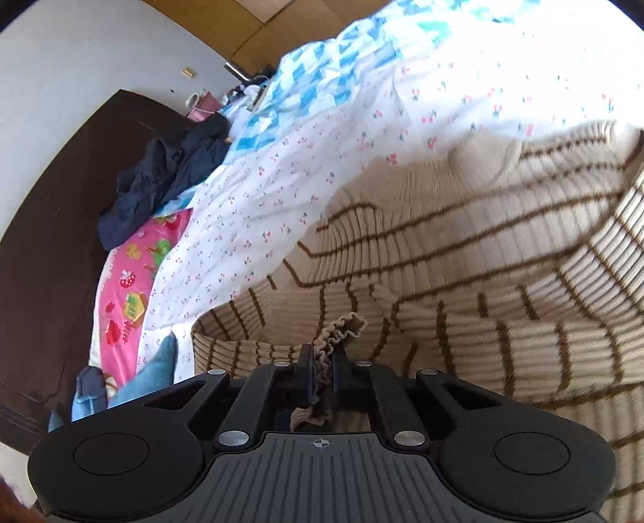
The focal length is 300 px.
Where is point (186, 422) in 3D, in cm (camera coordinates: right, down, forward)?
(-3.2, 3.4, 5.9)

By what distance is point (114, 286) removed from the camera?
592 millimetres

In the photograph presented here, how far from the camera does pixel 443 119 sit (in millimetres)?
255

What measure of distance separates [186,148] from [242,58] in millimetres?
1608

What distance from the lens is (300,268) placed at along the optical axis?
0.30 m

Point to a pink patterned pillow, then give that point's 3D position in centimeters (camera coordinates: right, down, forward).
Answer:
(133, 282), at (-43.6, 1.2, 58.9)

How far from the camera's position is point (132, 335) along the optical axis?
21.13 inches

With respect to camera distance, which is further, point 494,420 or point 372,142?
point 372,142

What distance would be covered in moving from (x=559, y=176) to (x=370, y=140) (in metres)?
0.21

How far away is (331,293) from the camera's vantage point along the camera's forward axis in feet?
0.76

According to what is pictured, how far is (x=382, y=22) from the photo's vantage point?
1.877 feet

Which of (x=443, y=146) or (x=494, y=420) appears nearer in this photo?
(x=494, y=420)

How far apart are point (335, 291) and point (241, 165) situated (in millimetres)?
477

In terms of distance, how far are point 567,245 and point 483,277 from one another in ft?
0.19

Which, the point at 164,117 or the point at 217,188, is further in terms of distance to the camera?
the point at 164,117

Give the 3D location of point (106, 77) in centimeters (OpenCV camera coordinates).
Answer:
(-112.8, -104.3, 98.2)

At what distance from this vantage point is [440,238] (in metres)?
0.19

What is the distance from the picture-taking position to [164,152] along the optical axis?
2.631 feet
